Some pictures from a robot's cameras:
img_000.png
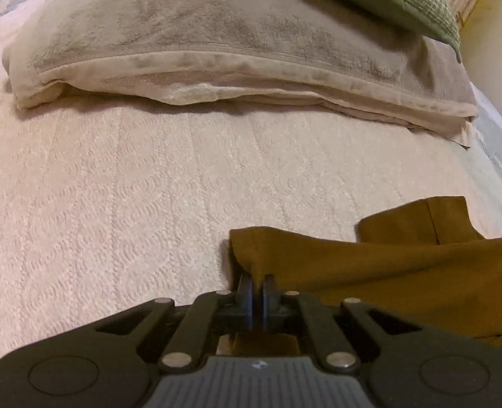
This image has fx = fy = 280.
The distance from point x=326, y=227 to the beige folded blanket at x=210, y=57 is 17.5 centimetres.
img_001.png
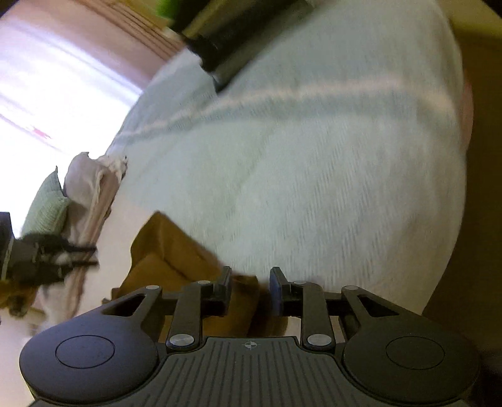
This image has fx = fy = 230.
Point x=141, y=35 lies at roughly 129.3 centimetres from the camera.
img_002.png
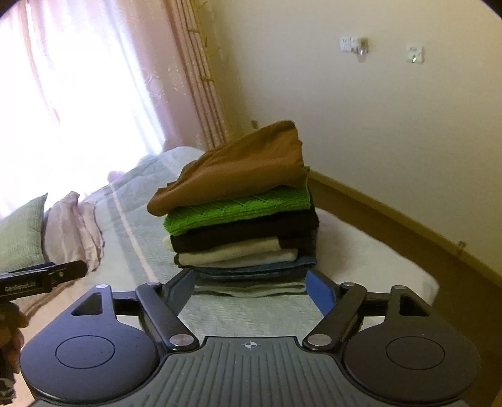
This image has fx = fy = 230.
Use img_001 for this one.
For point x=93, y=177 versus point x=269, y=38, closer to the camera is point x=269, y=38.
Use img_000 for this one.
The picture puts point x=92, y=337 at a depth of 6.2 centimetres.
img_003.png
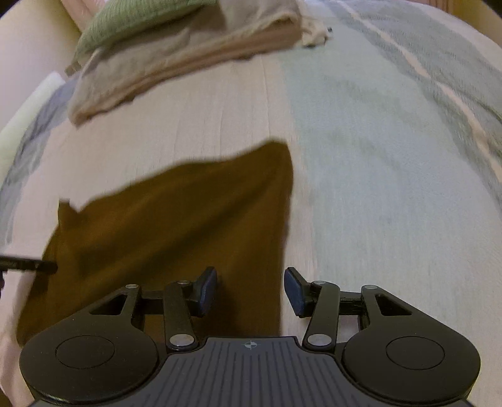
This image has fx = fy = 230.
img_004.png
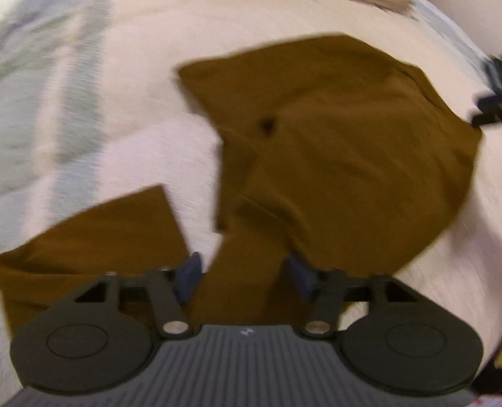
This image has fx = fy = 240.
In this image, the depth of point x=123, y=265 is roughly 15.9 centimetres.
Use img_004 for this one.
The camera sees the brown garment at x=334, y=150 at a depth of 19.3 centimetres.
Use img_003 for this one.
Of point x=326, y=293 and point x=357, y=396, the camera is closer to point x=357, y=396.
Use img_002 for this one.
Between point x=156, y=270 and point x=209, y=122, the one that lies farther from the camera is point x=209, y=122.
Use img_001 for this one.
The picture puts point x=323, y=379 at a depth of 4.2 centimetres.
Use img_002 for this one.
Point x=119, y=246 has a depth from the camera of 81.9 centimetres.
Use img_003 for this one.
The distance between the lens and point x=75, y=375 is 3.5 centimetres.
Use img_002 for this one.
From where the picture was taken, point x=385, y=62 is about 86.3 centimetres away.
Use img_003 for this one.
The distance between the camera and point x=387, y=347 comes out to 4.9 centimetres.
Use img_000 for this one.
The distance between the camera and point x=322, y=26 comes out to 24.6 centimetres.
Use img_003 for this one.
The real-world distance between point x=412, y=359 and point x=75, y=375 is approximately 8.6 centimetres.
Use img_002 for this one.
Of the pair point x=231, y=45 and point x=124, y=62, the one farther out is point x=231, y=45.
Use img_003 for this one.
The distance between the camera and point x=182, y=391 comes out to 3.9 centimetres.
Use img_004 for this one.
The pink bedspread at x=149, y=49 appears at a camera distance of 27.0 centimetres.
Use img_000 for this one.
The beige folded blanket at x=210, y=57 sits 21.7 centimetres from the camera.
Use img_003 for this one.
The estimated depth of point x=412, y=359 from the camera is 4.2 centimetres.
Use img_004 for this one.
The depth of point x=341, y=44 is 29.0 centimetres.
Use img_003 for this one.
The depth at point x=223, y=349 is 5.5 centimetres.
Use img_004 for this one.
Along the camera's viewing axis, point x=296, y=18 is 33.8 centimetres out.
